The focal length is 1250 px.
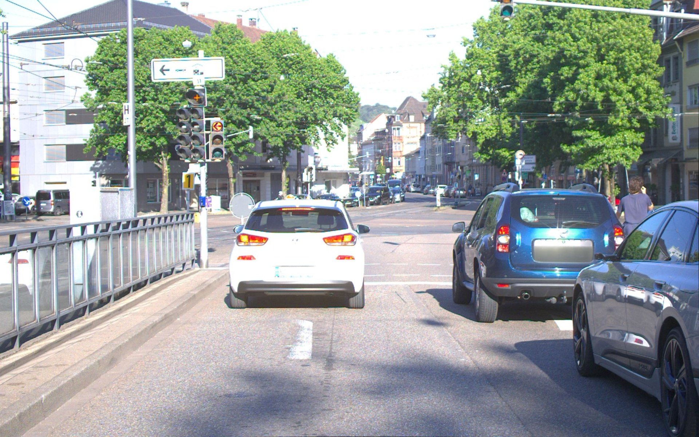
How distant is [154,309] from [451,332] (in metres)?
3.78

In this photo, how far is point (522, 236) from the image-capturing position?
14.2 metres

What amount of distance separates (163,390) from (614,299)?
11.7 ft

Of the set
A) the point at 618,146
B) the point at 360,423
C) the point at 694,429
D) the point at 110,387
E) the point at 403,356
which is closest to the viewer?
the point at 694,429

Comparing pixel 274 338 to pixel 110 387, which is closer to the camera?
pixel 110 387

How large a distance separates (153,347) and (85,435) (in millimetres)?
4505

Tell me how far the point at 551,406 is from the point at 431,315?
713 centimetres

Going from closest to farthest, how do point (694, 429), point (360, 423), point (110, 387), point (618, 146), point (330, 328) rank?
point (694, 429) < point (360, 423) < point (110, 387) < point (330, 328) < point (618, 146)

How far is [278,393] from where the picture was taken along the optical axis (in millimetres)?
9639

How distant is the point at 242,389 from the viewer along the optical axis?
9.86 meters

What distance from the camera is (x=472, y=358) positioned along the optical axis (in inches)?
463

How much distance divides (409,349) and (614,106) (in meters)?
66.5

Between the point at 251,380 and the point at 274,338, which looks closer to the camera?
the point at 251,380

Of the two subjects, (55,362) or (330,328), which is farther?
(330,328)

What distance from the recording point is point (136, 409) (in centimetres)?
896

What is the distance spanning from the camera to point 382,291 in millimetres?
20207

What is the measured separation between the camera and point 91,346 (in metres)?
11.4

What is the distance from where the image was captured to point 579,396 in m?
9.59

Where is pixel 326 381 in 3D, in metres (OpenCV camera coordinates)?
(-0.18, 1.36, 10.23)

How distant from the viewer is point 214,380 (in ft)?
34.0

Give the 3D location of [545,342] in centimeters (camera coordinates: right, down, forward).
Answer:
(211, 136, 1326)

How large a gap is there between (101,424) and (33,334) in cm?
248

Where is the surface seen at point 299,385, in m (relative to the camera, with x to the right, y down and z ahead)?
(-0.39, 1.36, 9.99)
